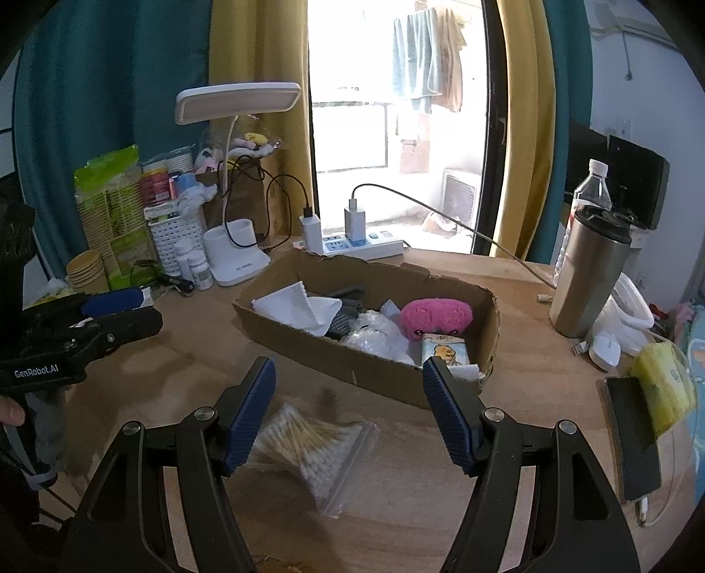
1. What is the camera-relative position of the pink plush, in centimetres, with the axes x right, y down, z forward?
(7.7, 2.8, 26.9)
